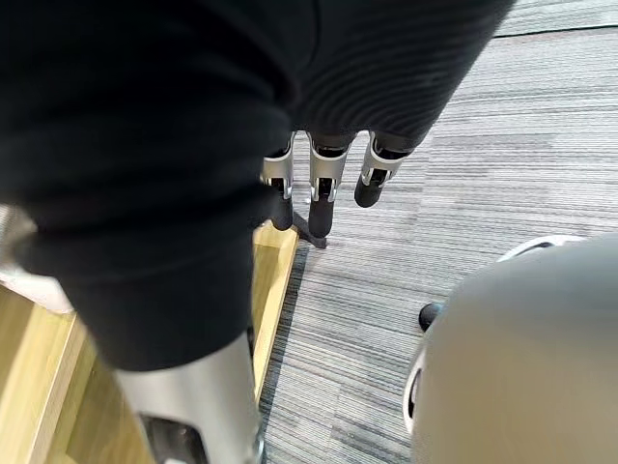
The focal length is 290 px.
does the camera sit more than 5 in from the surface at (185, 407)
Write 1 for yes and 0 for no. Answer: 0
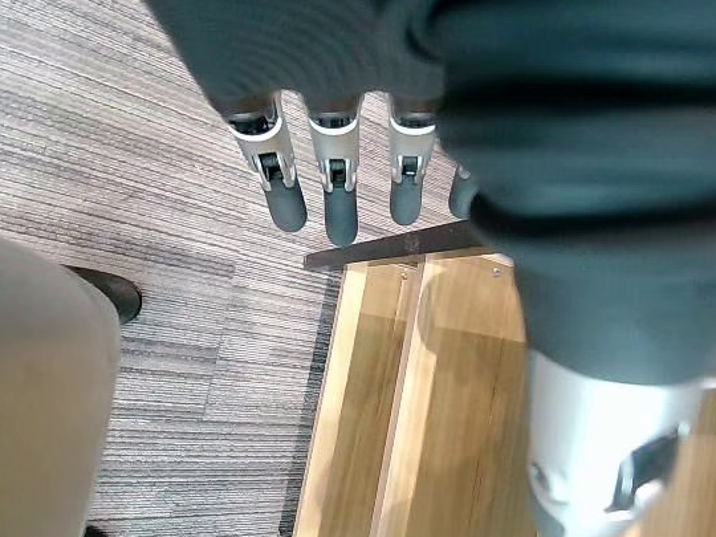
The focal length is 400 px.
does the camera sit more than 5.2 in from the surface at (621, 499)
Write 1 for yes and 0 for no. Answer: 0
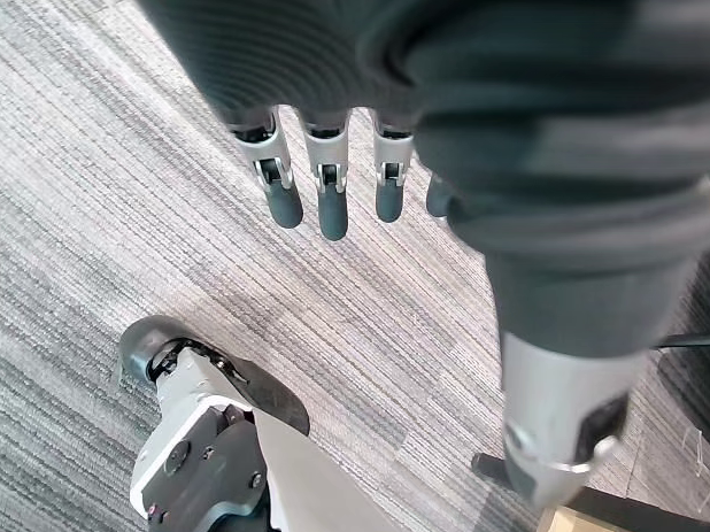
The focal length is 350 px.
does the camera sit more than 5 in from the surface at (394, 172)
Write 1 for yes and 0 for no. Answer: 1
